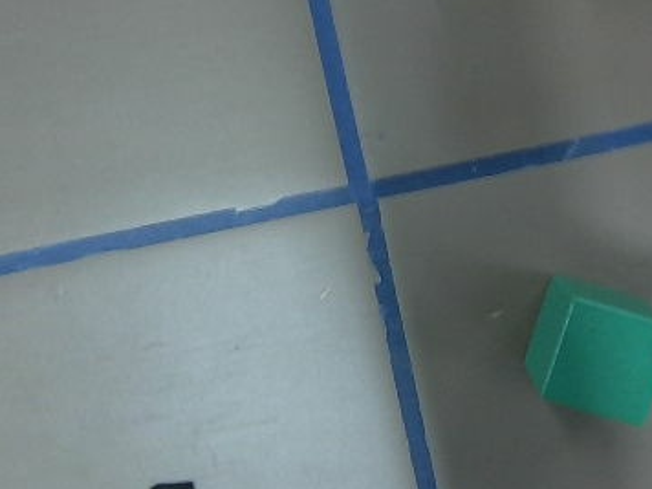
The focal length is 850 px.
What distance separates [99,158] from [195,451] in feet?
0.509

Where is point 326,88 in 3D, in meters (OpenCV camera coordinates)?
(0.000, -0.075, 0.405)

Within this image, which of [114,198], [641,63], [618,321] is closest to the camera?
[618,321]

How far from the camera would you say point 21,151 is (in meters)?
0.421

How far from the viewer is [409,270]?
419mm

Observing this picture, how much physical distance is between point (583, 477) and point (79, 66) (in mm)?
323

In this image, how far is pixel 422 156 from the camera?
40.8 centimetres

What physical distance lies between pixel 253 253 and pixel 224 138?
58 millimetres

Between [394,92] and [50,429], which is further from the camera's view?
[50,429]

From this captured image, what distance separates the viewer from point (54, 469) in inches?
17.75

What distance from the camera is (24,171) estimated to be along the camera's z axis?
1.385ft

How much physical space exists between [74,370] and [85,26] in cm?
17.0

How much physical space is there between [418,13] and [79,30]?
16.2 cm

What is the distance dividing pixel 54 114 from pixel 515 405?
0.269 meters

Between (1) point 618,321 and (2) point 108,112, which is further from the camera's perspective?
(2) point 108,112

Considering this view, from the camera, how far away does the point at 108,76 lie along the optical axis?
16.17 inches

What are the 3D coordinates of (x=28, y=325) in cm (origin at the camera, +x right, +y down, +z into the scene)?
(-14.7, 4.0, 43.7)

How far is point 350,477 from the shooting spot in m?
0.442

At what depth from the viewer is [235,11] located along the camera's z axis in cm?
40.1

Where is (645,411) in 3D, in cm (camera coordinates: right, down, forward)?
(14.2, 7.4, 37.3)

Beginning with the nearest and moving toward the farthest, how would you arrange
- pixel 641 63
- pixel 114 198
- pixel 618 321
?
pixel 618 321
pixel 641 63
pixel 114 198

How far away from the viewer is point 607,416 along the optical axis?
0.374 meters
